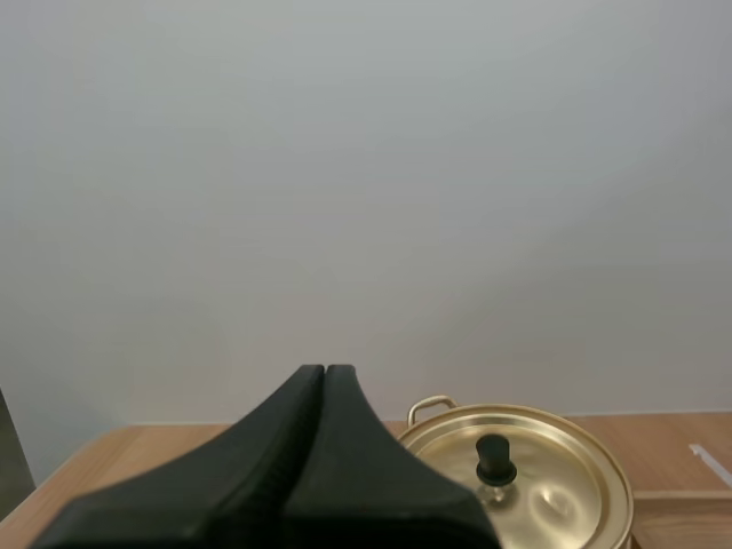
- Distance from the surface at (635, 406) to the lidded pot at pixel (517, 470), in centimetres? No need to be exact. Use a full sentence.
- The real-world distance between the lidded pot at pixel (517, 470) and the surface at (635, 406) is approximately 27 cm.
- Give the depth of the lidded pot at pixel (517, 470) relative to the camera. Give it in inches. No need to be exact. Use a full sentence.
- From the lens, the lidded pot at pixel (517, 470) is about 13 in away.
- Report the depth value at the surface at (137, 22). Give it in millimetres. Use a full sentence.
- Measured from the camera, the surface at (137, 22) is 421 mm away.
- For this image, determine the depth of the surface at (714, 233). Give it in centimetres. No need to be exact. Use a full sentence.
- From where the picture was taken, the surface at (714, 233) is about 46 cm away.
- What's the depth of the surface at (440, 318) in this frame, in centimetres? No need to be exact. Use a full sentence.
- Relative to the camera, the surface at (440, 318) sits at a depth of 50 cm.
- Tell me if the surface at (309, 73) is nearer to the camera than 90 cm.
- yep
